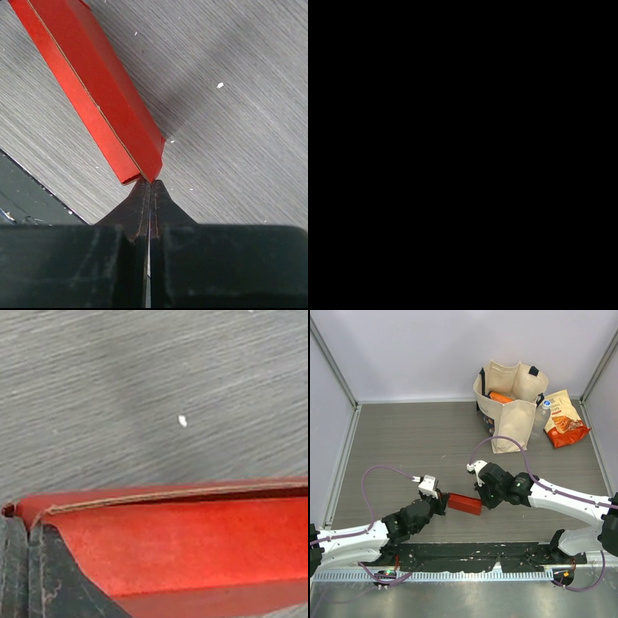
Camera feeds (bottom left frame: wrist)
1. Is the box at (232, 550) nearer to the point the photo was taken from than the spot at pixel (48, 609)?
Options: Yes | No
No
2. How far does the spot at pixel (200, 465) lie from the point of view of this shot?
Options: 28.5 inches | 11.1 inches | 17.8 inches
11.1 inches
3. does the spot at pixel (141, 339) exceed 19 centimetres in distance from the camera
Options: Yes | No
Yes
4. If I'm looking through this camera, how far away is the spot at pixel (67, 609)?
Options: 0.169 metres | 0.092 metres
0.092 metres
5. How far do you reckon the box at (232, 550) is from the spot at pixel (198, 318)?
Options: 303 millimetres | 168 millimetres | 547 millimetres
168 millimetres
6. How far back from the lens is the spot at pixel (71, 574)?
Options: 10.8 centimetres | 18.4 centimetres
10.8 centimetres
